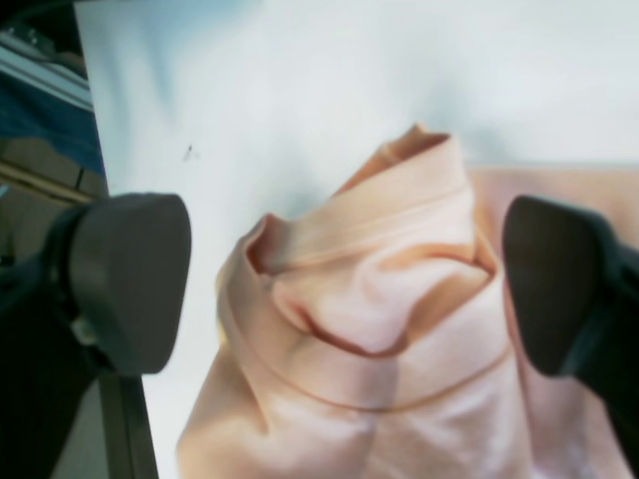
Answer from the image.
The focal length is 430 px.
[INFO] pixel [202, 155] depth (from camera): 31.5 cm.
[INFO] depth excess of pixel [252, 173] over pixel [429, 27]: 5.5 cm.
[INFO] spatial distance pixel [202, 155] to pixel [227, 141]: 2.5 cm.
[INFO] pixel [243, 61] vs pixel [463, 116] depth delta: 9.5 cm.
[INFO] camera-to-pixel [236, 68] distance: 31.0 cm.
